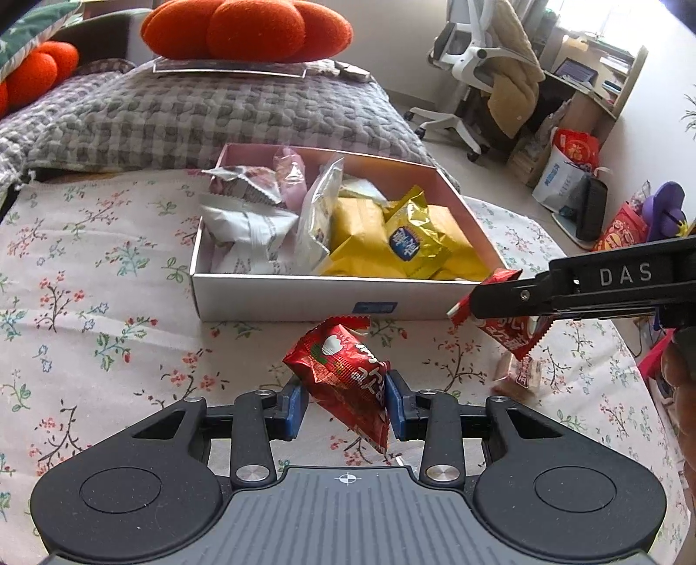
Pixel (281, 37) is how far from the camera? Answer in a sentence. Its depth is about 0.322 m.
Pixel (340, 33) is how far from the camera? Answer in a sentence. Its depth is about 0.380 m.
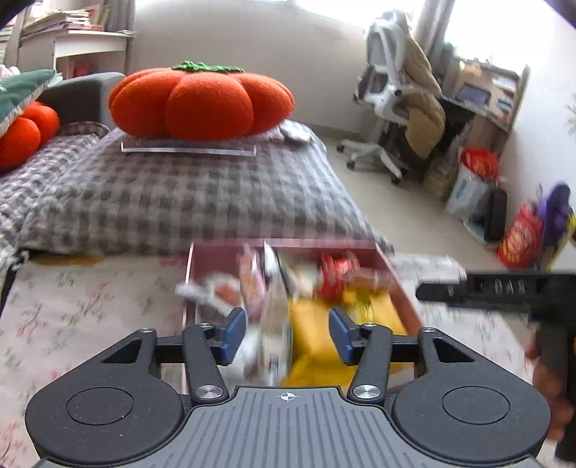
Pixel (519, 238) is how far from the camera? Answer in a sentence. Its depth is about 1.073 m.
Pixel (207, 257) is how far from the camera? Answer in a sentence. Its depth is about 0.311 m.
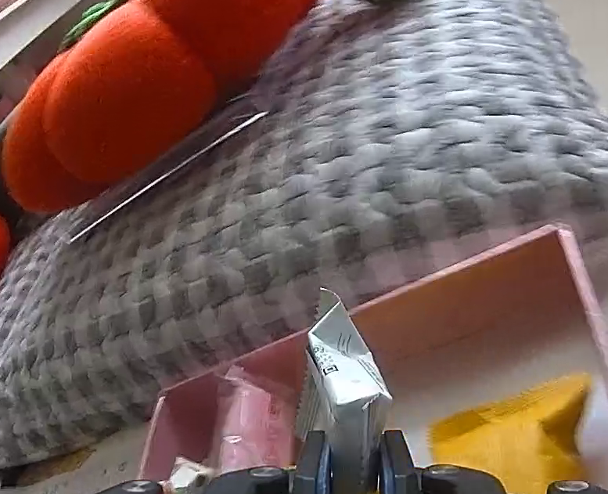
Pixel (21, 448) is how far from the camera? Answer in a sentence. Its depth is about 0.442 m.
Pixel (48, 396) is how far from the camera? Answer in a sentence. Its depth is about 0.426 m.
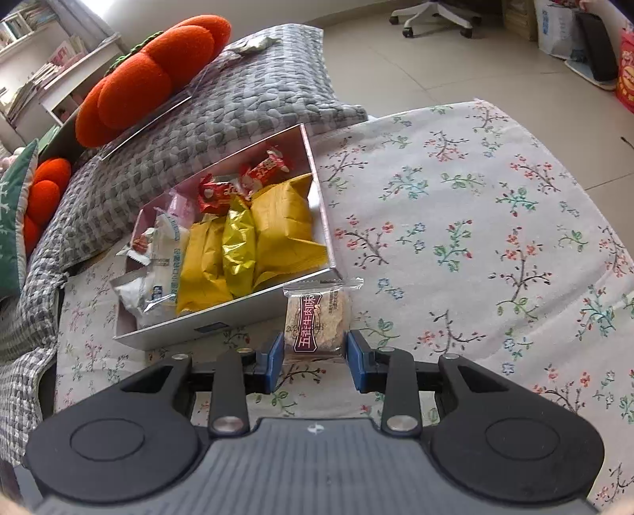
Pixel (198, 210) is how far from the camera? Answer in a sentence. Its depth is about 0.346 m.
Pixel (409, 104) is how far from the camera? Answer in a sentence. Its depth is about 0.826 m.
